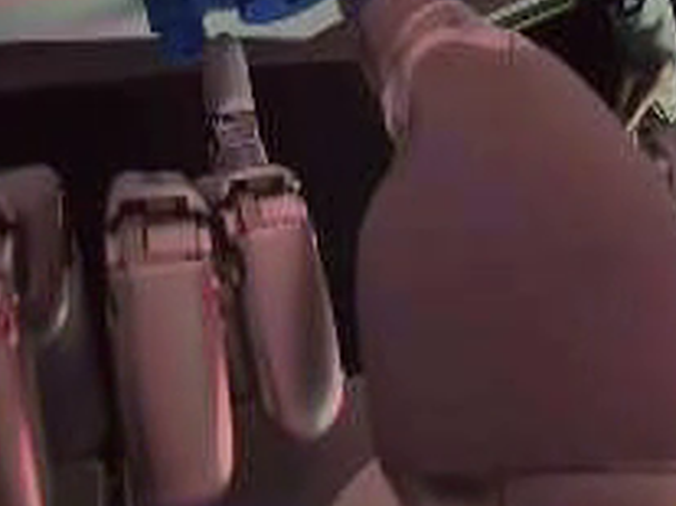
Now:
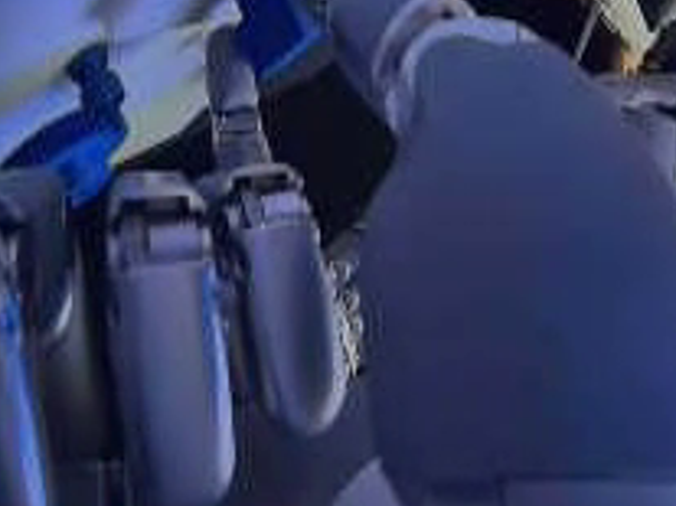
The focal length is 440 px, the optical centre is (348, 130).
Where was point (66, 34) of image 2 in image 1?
out of view
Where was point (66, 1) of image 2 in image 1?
out of view
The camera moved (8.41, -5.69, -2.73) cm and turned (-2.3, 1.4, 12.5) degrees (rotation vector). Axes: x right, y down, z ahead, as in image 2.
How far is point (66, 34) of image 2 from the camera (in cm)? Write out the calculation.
Same point in image 1: out of view, so can't triangulate
Depth ≈ 10.0 cm
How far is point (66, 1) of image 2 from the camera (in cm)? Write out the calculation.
Same point in image 1: out of view, so can't triangulate
Depth ≈ 8.9 cm
